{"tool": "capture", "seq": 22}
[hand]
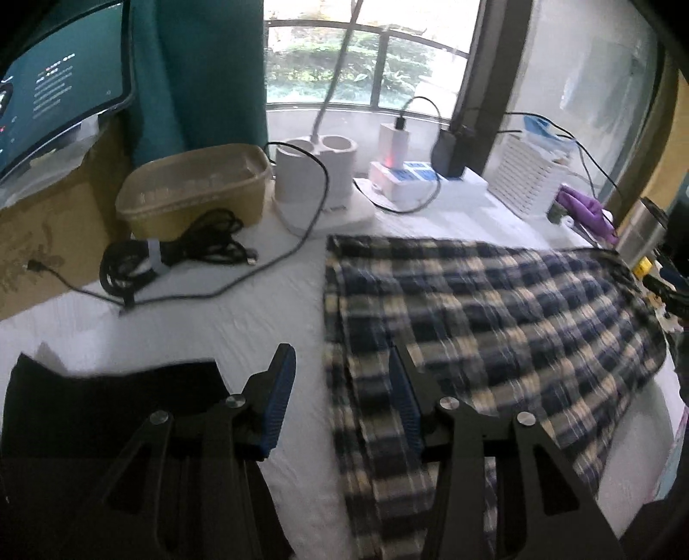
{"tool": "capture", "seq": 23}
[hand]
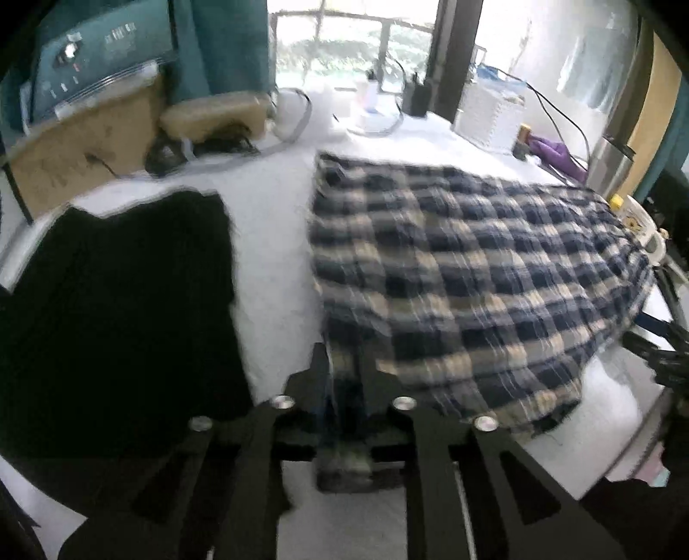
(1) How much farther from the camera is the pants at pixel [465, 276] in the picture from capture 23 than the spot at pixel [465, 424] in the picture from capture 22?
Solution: 11.9 centimeters
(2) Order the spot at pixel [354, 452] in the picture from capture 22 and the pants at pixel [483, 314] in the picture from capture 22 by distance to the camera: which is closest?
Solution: the spot at pixel [354, 452] in the picture from capture 22
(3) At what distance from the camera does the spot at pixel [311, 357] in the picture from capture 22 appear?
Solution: about 17.8 centimeters
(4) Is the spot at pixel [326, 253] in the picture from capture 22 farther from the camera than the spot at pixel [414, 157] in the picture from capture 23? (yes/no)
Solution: no
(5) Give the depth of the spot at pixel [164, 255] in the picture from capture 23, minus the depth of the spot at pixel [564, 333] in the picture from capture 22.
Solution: -2.6 centimeters
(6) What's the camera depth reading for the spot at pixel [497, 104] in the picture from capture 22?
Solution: about 31.5 centimeters
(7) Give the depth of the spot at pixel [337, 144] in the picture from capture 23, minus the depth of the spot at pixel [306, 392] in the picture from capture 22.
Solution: 17.0 centimeters
